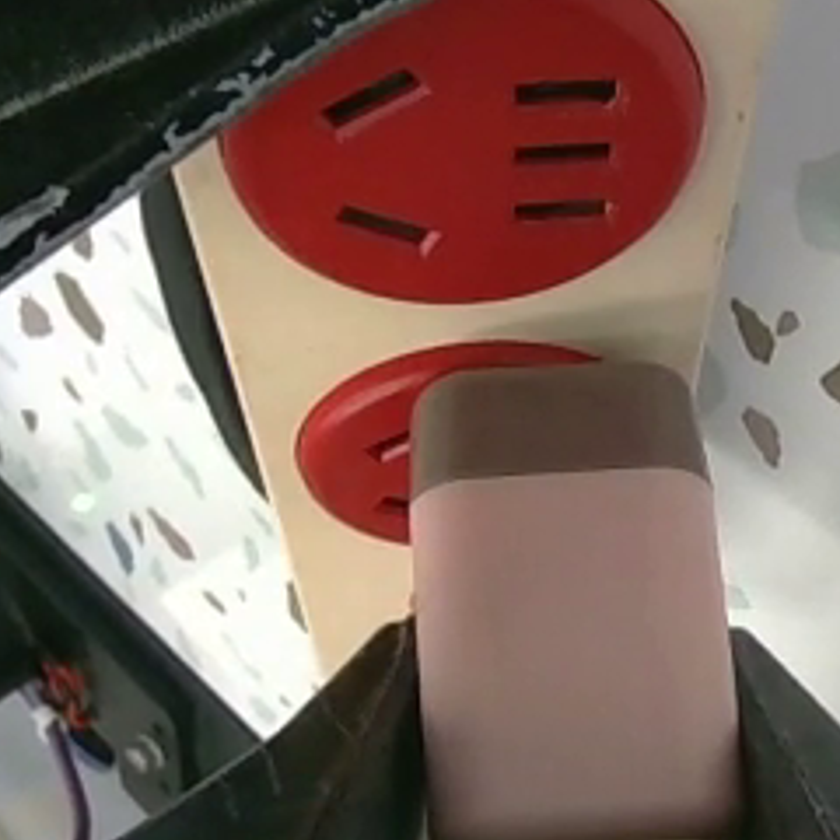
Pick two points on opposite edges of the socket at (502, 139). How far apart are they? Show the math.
Actual size ≈ 3.6 cm
Opposite edges: (280, 251), (690, 46)
Size in pixels = √((690 − 280)² + (251 − 46)²) = 458 px
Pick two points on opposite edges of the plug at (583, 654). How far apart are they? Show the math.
Actual size ≈ 2.6 cm
Opposite edges: (417, 667), (728, 644)
Size in pixels = √((728 − 417)² + (667 − 644)²) = 312 px
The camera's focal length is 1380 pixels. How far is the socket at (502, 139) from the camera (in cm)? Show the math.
Distance = focal length × actual size ÷ size in pixels = 1380 × 3.6 ÷ 458 = 10.8 cm
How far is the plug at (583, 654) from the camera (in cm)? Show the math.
Distance = focal length × actual size ÷ size in pixels = 1380 × 2.6 ÷ 312 = 11.5 cm
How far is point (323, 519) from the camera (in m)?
0.147
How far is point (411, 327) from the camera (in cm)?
12.3
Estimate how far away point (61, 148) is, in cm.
8.0
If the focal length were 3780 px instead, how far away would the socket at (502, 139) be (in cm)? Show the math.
Distance = focal length × actual size ÷ size in pixels = 3780 × 3.6 ÷ 458 = 29.7 cm
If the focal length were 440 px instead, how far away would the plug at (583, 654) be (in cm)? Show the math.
Distance = focal length × actual size ÷ size in pixels = 440 × 2.6 ÷ 312 = 3.7 cm
